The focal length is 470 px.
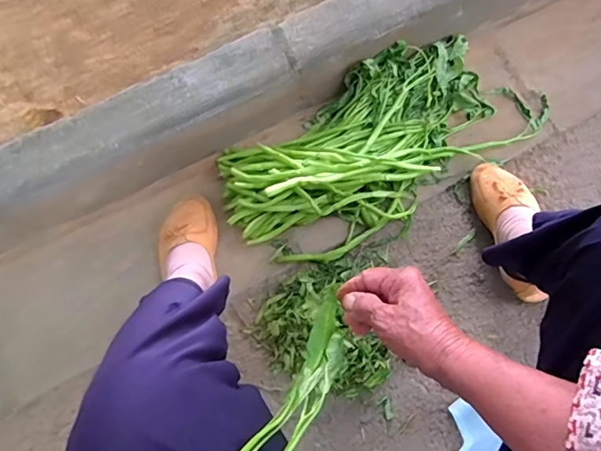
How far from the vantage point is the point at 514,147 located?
793 millimetres

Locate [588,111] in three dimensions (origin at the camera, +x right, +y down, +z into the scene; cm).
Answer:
(52.5, -20.8, 81.6)

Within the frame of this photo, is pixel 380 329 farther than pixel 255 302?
No

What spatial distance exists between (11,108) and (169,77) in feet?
1.008

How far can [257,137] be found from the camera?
0.851m

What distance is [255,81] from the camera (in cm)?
74.5

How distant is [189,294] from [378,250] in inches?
12.24

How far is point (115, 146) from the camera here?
2.423ft

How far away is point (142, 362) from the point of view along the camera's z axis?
39.4cm

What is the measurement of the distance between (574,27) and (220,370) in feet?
2.943

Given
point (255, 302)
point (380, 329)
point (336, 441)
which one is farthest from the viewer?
point (255, 302)

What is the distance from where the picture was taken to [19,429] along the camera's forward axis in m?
0.778

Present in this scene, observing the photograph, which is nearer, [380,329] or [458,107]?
[380,329]

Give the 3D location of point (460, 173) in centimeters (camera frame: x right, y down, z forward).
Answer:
(27.5, -8.9, 78.7)

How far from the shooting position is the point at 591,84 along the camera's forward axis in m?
0.835

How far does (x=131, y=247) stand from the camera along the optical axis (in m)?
0.839

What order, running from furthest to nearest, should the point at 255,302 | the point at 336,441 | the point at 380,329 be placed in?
the point at 255,302 > the point at 336,441 > the point at 380,329

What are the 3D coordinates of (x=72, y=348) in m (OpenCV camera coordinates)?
(-0.365, 0.199, 0.808)

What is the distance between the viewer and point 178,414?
0.361 m

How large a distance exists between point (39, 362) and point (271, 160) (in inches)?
19.36

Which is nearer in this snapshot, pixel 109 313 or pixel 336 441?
pixel 336 441

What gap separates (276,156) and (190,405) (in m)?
0.448

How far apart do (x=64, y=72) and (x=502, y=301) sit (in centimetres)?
83.1
